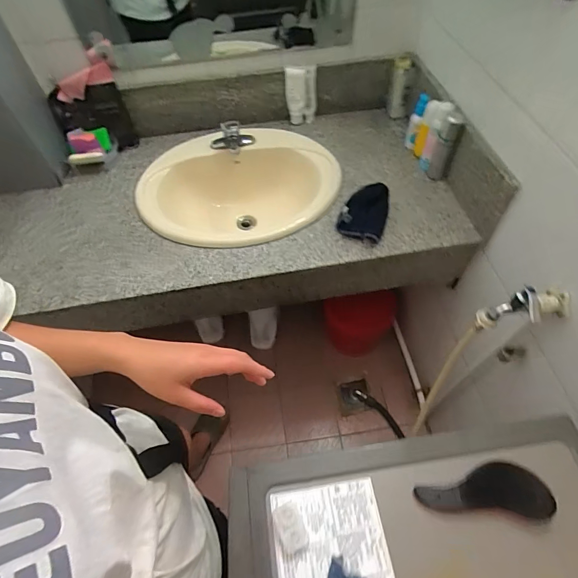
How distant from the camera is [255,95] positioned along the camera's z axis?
1116mm

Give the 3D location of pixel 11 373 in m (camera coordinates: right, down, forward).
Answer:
(-0.203, 0.062, 0.274)

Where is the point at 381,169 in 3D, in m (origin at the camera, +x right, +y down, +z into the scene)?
(0.253, -0.327, 1.027)

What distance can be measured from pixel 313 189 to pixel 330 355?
76.2cm

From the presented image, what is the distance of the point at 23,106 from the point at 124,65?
29.1 centimetres

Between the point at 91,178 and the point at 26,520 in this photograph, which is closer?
the point at 26,520

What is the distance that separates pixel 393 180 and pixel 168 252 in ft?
1.974

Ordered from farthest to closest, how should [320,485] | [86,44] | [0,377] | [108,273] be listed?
[86,44] > [108,273] > [320,485] > [0,377]

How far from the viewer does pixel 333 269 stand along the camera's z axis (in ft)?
2.825

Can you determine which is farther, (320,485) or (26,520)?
(320,485)

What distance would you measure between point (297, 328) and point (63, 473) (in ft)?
4.351

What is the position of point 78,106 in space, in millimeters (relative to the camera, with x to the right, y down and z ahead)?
(-581, -506, 1037)

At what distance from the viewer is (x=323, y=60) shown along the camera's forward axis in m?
1.082

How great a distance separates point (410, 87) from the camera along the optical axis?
1.064 metres

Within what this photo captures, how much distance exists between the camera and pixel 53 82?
1.006 meters

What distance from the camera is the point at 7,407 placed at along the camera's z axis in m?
0.259

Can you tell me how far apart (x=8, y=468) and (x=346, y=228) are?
0.751m

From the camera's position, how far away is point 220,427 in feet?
4.700

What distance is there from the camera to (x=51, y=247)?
0.925 m

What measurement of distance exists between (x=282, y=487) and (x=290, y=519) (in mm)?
44

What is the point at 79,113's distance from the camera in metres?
1.050

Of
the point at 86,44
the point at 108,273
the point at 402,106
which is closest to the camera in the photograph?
the point at 108,273

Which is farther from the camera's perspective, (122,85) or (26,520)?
(122,85)
